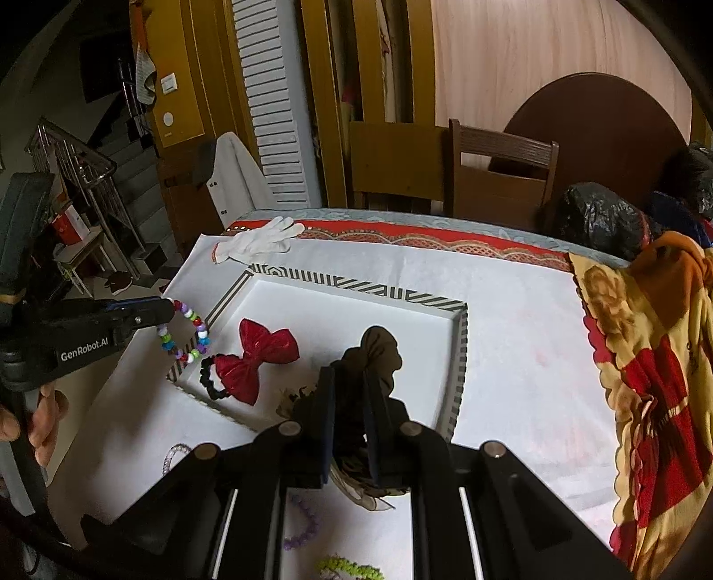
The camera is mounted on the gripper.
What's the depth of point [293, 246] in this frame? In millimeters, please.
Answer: 509 millimeters or so.
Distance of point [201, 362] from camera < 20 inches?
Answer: yes
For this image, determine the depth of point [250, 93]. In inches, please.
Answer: About 30.6 inches.
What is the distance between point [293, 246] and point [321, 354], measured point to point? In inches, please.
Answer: Somewhere around 10.0 inches.
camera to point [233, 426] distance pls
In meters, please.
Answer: Estimated at 0.277 meters.
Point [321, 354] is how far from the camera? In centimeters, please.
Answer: I'd say 33.6 centimeters.
